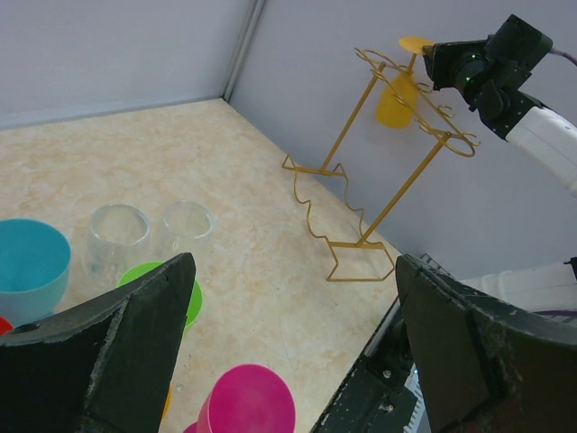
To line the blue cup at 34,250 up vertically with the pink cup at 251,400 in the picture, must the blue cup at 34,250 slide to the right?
yes
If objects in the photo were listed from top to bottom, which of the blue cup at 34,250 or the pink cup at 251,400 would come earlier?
the blue cup
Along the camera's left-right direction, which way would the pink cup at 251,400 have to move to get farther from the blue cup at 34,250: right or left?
right
